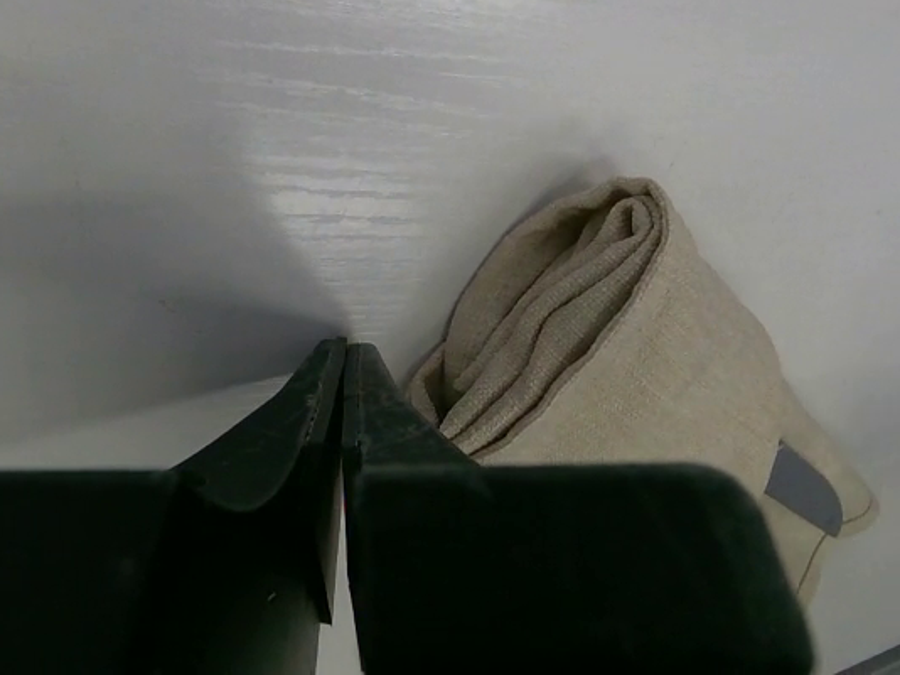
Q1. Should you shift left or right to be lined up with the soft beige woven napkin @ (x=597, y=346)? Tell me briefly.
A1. Confirmed: right.

